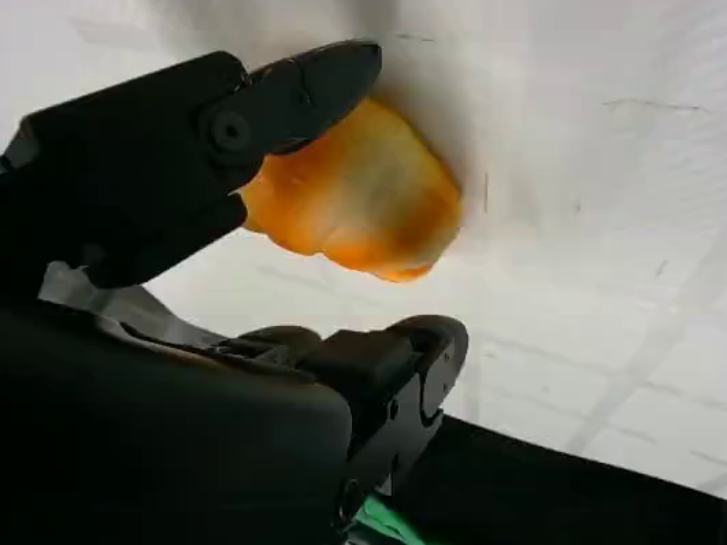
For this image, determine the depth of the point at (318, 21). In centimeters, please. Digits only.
15.6
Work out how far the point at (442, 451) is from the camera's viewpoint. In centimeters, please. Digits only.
60.9
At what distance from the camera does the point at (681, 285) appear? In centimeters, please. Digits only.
18.6
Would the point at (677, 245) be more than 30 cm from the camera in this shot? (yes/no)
No
